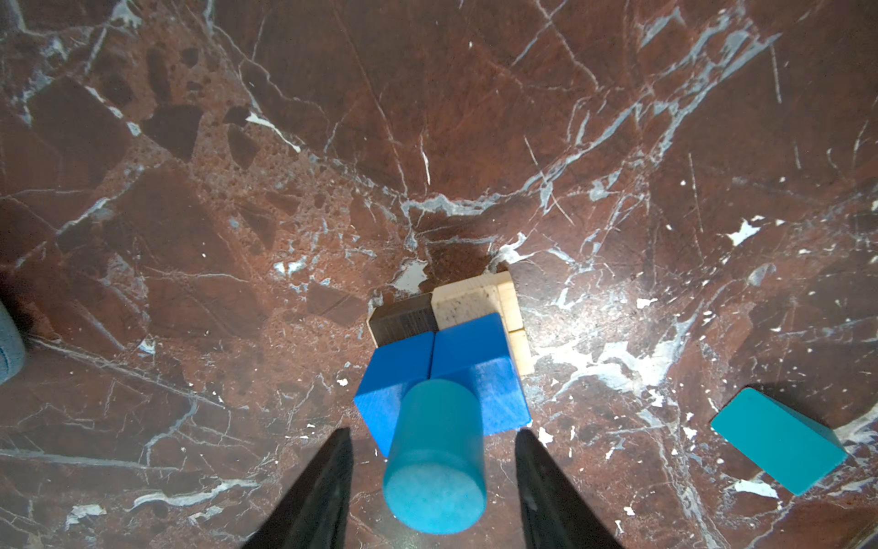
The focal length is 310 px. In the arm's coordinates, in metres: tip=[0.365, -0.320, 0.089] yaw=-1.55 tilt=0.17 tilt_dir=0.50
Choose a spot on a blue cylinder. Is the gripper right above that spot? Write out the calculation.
Blue cylinder: pixel (435, 456)
Spot straight below the gripper: (434, 451)
Error right in the image: about 0.001 m
Error up in the image: about 0.009 m
Image right, in the arm's axes = (cos(yaw), sin(yaw)) = (cos(-1.55), sin(-1.55)) = (0.021, -1.000)
Image up, in the arm's axes = (-sin(yaw), cos(yaw)) = (1.000, 0.021)
Move = error right * image right + error up * image up = 0.001 * (0.021, -1.000) + 0.009 * (1.000, 0.021) = (0.009, -0.001) m
New position = tip + move = (0.365, -0.320) + (0.009, -0.001) = (0.374, -0.321) m
Length of the move = sqrt(0.009^2 + (-0.001)^2) = 0.009 m
Lined up (within 0.02 m)? 0.009 < 0.02, so yes
